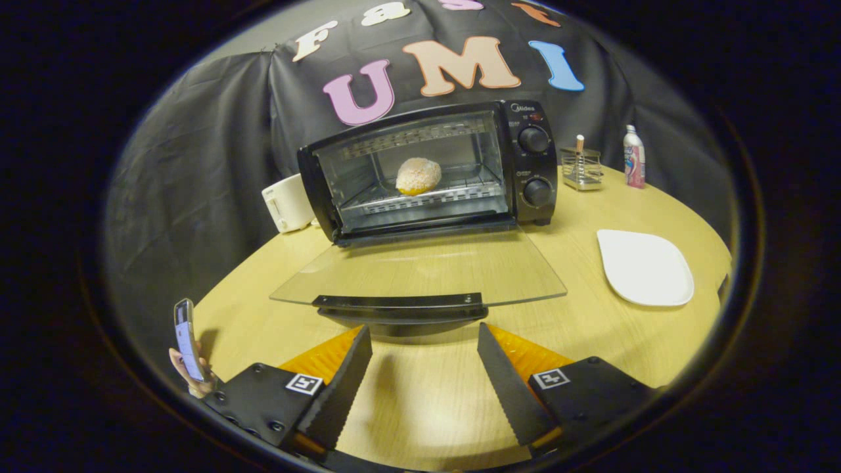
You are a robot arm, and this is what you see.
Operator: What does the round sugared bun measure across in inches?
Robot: 2.3 inches.
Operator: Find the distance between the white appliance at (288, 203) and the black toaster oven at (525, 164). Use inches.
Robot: 22.2 inches.
